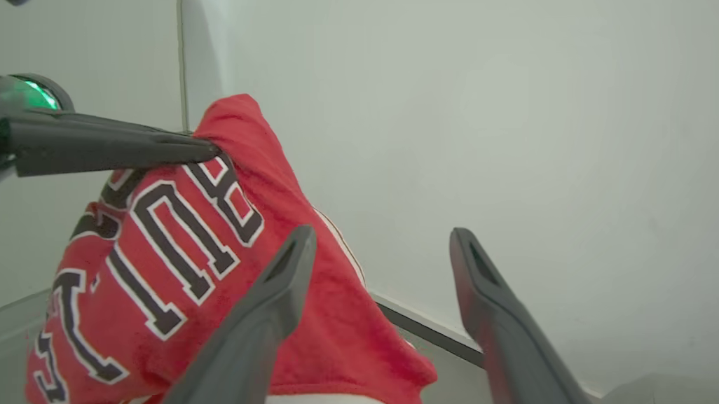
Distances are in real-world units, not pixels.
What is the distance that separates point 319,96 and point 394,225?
1.186ft

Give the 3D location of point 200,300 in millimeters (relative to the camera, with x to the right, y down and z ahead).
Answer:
(-69, 43, 152)

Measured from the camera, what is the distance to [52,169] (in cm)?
14.8

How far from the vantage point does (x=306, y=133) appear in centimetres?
90.4

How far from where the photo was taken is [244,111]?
0.629 feet

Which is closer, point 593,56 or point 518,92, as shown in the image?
point 593,56

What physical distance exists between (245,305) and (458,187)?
26.04 inches

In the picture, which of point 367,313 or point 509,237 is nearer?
point 367,313

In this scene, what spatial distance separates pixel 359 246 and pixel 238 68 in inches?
23.59

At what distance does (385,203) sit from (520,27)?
1.464 ft

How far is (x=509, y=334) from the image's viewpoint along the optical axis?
6.7cm

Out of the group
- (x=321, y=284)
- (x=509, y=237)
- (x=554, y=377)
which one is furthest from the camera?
(x=509, y=237)

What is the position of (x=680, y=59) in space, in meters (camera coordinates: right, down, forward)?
(0.466, -0.210, 0.450)

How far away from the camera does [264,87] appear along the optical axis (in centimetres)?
94.7

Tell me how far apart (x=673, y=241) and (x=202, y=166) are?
0.680 m

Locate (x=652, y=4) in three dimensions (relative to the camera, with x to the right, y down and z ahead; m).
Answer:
(0.424, -0.289, 0.455)

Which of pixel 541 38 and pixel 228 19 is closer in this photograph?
pixel 541 38

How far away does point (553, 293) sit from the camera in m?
0.635

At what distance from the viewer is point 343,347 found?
16.8 centimetres

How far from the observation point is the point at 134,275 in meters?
0.146

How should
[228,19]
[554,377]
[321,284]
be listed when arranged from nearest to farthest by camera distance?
[554,377] < [321,284] < [228,19]

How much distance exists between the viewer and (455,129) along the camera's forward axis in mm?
673

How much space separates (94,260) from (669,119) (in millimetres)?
684
